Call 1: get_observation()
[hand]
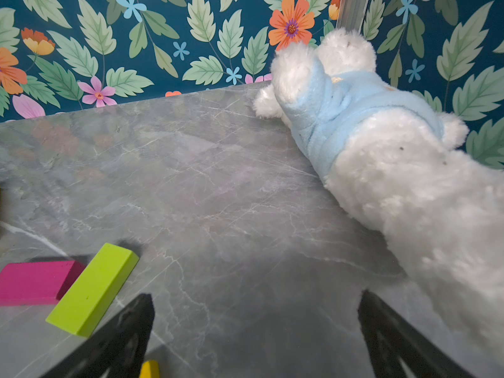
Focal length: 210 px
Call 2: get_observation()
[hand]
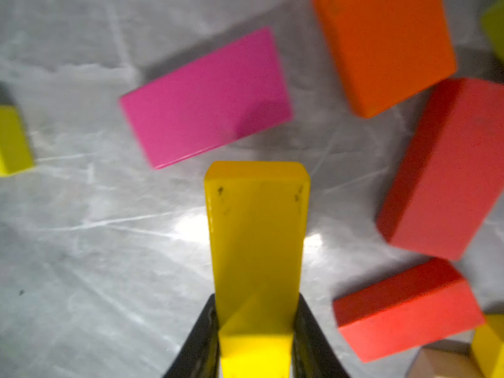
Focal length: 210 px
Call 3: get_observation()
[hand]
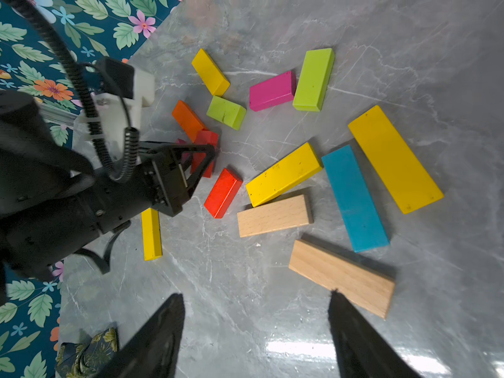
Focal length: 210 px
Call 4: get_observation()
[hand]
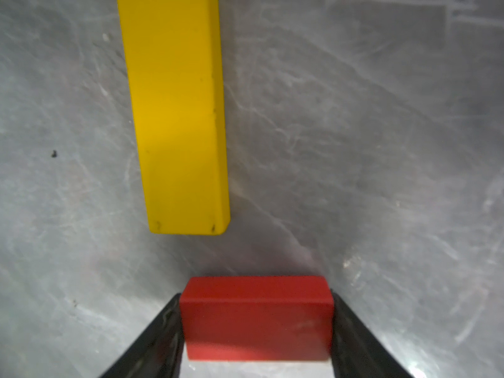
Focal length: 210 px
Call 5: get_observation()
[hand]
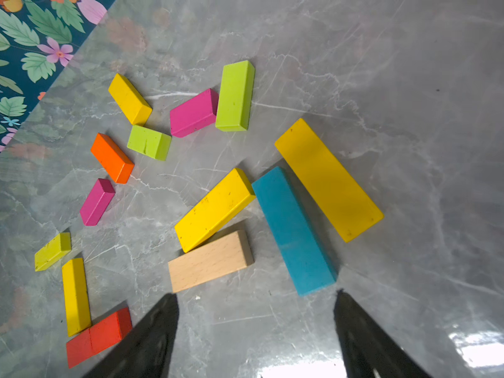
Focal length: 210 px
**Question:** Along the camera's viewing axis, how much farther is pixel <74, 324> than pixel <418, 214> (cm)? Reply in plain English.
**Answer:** 14cm behind.

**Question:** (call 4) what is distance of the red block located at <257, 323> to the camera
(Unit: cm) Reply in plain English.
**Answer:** Around 8cm.

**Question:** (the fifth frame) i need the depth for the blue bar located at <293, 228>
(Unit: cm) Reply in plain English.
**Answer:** Roughly 16cm.

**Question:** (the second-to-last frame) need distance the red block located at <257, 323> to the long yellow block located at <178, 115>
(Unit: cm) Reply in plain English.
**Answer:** It comes to 8cm.

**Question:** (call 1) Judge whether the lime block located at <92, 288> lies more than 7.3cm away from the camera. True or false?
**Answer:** true

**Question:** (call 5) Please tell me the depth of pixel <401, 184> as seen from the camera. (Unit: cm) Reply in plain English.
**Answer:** Close to 15cm.

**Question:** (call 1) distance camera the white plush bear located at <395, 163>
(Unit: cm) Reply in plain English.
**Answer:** That's 12cm.

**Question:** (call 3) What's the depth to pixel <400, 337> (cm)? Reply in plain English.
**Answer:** About 18cm.

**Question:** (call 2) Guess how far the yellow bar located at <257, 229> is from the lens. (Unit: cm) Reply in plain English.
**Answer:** About 7cm.

